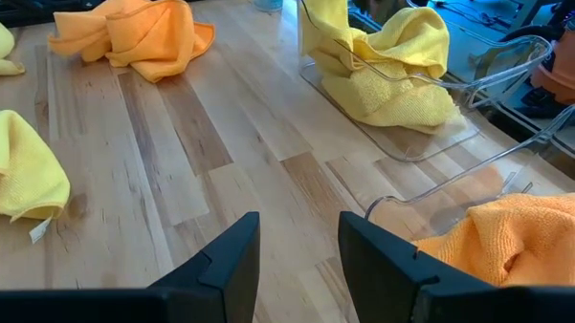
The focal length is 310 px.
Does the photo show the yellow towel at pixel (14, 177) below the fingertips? No
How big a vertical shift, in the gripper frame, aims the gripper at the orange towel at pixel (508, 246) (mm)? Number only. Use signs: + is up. -63
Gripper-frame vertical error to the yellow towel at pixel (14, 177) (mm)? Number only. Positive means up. -47
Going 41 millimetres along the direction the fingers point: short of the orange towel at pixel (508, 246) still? Yes
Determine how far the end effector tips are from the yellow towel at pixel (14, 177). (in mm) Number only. 300
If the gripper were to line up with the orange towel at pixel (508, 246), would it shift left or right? right
